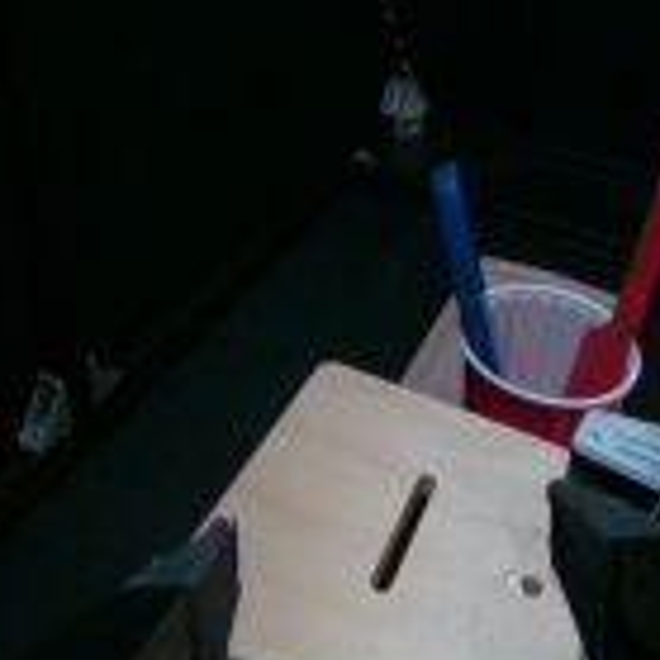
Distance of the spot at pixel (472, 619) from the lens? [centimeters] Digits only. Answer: 24.0
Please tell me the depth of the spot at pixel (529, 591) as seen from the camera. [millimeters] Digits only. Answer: 248
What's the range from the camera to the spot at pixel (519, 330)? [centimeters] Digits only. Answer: 39.6
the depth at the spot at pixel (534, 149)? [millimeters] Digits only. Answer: 764
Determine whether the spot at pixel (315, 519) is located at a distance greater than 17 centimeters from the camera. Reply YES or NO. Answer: YES
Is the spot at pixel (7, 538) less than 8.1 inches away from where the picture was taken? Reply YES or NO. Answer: NO
